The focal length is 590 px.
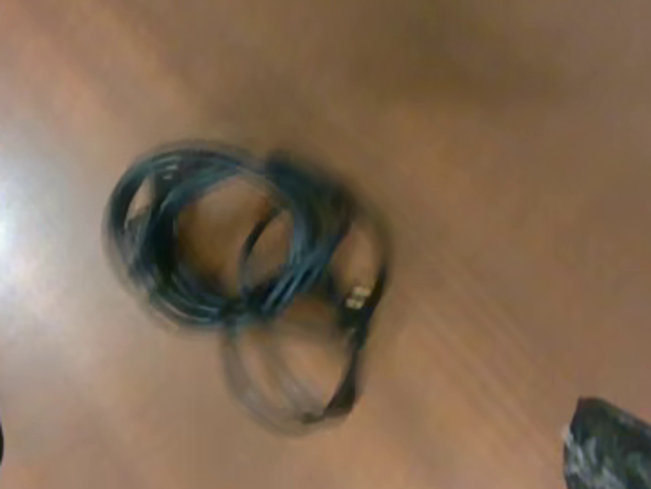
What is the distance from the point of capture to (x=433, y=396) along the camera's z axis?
32.2 centimetres

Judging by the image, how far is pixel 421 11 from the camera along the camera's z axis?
0.38 m

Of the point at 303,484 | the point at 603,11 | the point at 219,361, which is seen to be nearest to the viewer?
the point at 303,484

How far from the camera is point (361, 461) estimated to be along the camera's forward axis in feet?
1.05

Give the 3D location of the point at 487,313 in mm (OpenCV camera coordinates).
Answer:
(88, 37, 329)

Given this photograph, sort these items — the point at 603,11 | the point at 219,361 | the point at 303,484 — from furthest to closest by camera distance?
1. the point at 603,11
2. the point at 219,361
3. the point at 303,484

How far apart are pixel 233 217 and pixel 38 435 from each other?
17.5 cm

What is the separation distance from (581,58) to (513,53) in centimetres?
4.0

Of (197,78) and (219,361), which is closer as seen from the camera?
(219,361)

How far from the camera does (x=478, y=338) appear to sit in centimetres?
32.7

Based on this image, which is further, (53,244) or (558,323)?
(53,244)

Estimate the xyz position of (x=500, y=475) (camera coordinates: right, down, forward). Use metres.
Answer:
(0.088, 0.117, 0.308)

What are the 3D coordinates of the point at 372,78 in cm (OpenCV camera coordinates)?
(3.0, -10.7, 37.6)

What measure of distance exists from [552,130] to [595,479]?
0.29 m

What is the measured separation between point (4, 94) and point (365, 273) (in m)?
0.30

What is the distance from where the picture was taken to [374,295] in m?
0.34

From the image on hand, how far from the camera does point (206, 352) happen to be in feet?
1.13

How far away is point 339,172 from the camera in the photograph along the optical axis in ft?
1.19

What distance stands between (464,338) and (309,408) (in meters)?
0.09

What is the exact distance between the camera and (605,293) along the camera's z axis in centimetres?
32.4

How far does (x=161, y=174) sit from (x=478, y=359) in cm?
21.1

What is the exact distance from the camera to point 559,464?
306mm
